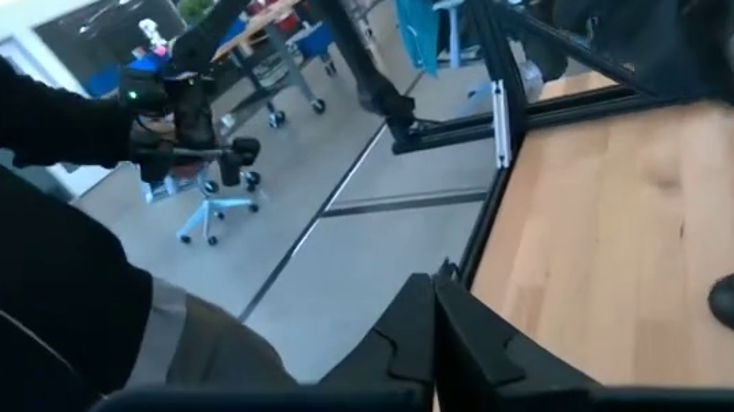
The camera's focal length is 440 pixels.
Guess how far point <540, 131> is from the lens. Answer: Approximately 30.7 inches
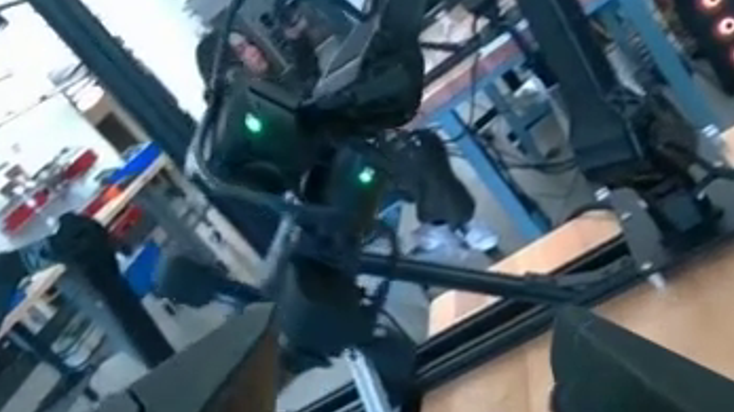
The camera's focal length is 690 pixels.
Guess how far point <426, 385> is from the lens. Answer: Approximately 31.4 inches
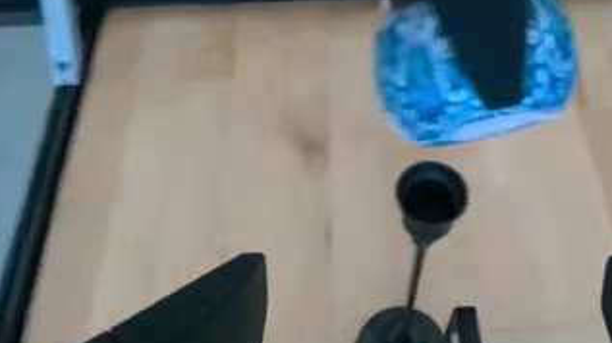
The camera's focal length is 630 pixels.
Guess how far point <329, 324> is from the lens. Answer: Approximately 18.8 inches
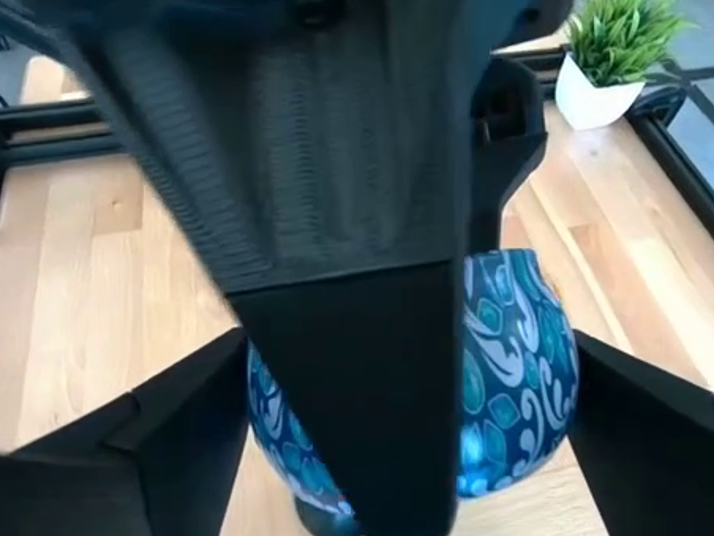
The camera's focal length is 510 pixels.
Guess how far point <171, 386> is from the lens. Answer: Approximately 3.0 inches
